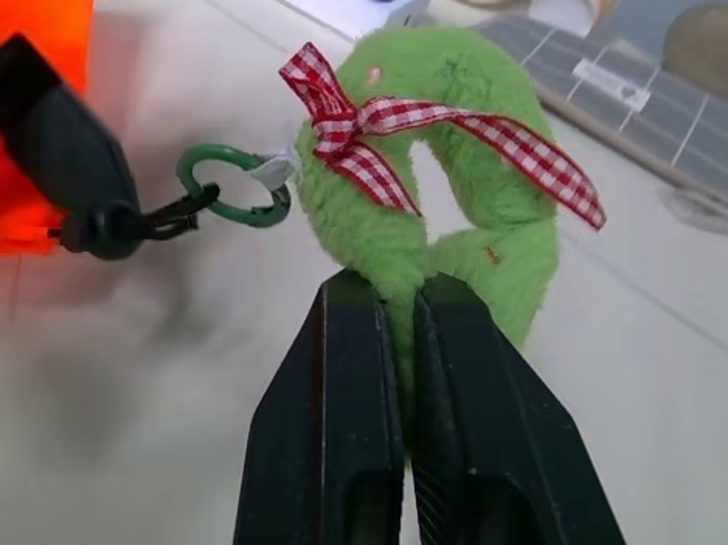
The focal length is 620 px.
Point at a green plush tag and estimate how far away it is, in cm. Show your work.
Position in the image: (455, 174)
Endpoints: (371, 34), (519, 347)
Size in the image = √((519 - 371)² + (347 - 34)²) = 346 px
True size ≈ 5.9 cm
Distance from the camera = focal length × true size / size in the image = 620 × 5.9 / 346 = 10.6 cm
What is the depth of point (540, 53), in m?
0.430
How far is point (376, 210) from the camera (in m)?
0.094
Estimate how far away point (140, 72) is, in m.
0.282
